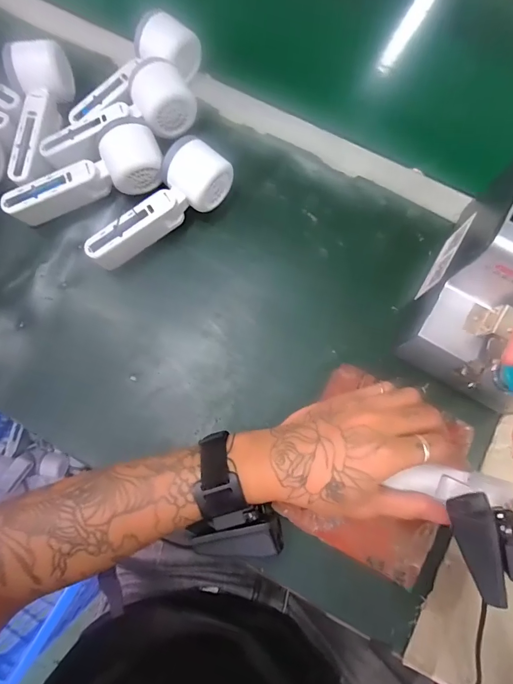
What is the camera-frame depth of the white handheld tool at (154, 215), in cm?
39.6
